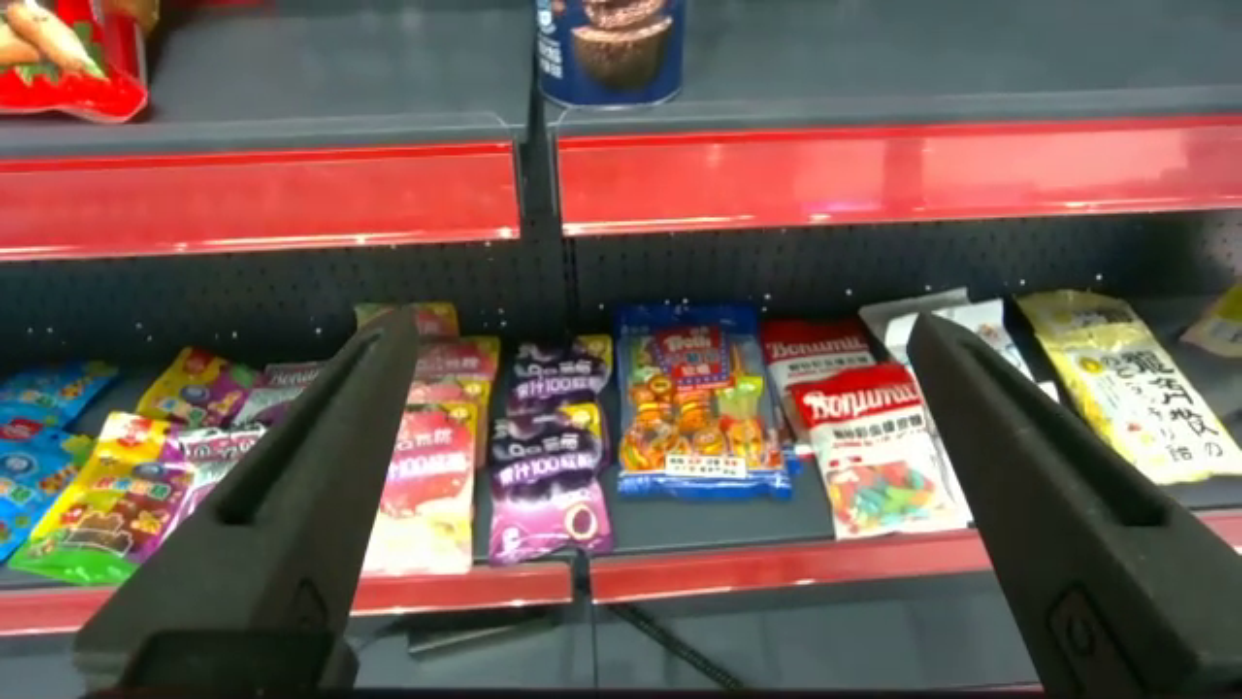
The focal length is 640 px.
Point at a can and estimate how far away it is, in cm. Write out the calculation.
Position in the image: (610, 45)
Edges: (538, 53), (682, 53)
Size in the image = 682 - 538 = 144 px
Real size: about 6.1 cm
Depth = focal length * real size / size in the image = 640 * 6.1 / 144 = 27.1 cm
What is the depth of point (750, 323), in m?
0.717
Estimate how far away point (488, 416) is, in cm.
66.0
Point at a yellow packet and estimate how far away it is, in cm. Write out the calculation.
Position in the image: (1140, 404)
Edges: (1053, 291), (1200, 481)
Size in the image = sqrt((1200 - 1053)^2 + (481 - 291)^2) = 240 px
Real size: about 25.8 cm
Depth = focal length * real size / size in the image = 640 * 25.8 / 240 = 68.8 cm
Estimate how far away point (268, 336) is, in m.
0.741
